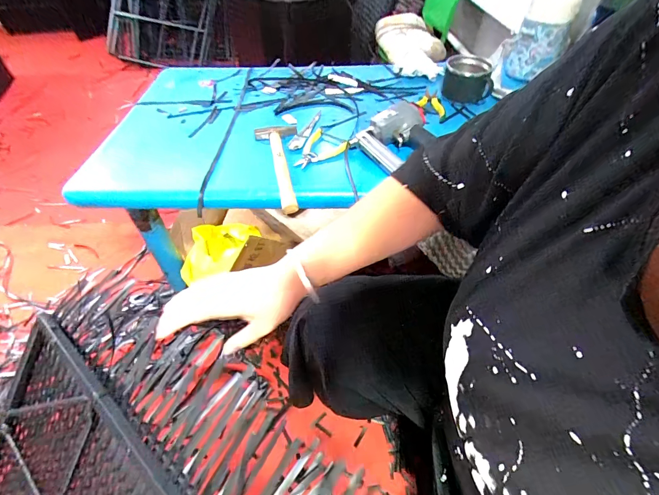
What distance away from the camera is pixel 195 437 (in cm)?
41.6

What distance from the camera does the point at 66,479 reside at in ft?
1.542

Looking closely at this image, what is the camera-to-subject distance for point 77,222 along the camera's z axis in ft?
4.305

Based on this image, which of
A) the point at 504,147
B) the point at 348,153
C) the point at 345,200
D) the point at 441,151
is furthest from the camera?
the point at 348,153

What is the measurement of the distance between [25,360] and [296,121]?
2.238ft

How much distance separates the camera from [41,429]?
1.689ft

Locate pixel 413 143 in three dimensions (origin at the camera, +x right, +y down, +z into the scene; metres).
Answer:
(0.176, -0.217, 0.680)

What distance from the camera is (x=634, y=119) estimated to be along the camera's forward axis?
0.185 meters

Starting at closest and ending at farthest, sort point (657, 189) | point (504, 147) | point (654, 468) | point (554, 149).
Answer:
point (654, 468), point (657, 189), point (554, 149), point (504, 147)

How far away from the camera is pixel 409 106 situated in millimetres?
689

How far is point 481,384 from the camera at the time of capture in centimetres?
22.9

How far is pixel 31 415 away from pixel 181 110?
2.293 ft

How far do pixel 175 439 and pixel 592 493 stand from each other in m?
0.433

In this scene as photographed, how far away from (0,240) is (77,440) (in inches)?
49.43

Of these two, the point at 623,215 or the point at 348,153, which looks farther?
the point at 348,153

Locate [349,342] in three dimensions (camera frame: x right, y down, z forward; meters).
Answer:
(0.027, 0.129, 0.440)

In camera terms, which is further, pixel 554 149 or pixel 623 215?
pixel 554 149

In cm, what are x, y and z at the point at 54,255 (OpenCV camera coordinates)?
(-101.7, 2.8, 120.2)

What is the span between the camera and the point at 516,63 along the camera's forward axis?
0.846 metres

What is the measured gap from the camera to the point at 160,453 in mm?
409

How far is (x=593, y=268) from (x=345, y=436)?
75.0 centimetres

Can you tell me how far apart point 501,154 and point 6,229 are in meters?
1.767

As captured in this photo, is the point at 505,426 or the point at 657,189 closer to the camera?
the point at 657,189
